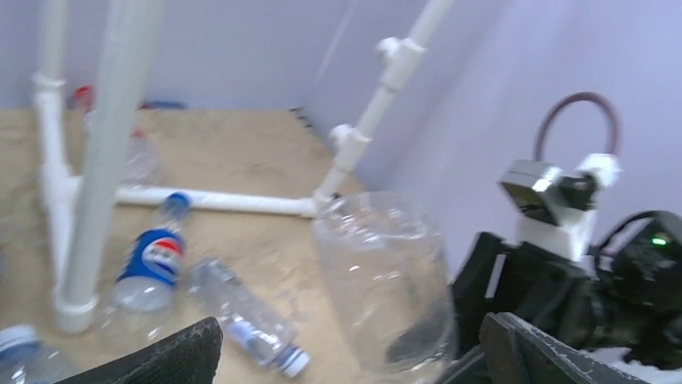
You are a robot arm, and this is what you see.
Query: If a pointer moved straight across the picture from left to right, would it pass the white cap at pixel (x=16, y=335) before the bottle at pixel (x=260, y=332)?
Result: yes
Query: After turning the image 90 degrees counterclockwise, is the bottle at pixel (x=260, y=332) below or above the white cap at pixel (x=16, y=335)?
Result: above
